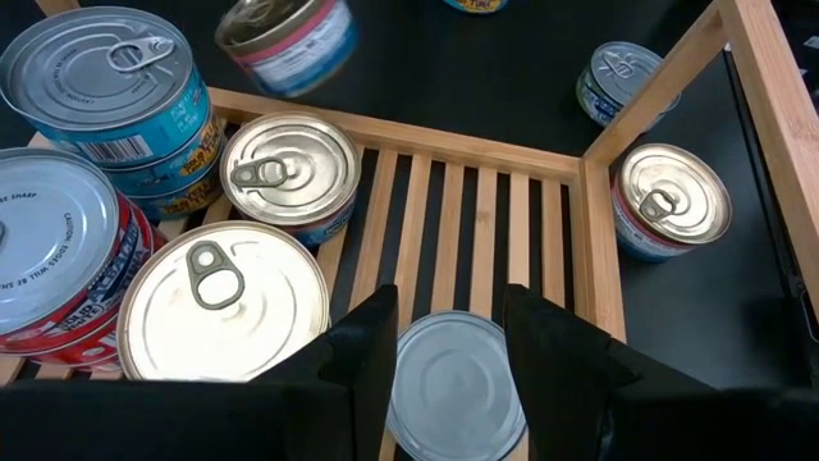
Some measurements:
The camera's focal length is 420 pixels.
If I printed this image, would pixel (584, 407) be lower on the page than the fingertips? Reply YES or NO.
YES
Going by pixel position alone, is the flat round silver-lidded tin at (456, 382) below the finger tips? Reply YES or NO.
YES
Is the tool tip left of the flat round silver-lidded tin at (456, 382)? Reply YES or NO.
YES
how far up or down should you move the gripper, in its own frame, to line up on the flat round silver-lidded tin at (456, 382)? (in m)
down by 0.096
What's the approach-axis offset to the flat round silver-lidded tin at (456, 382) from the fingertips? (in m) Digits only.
0.087
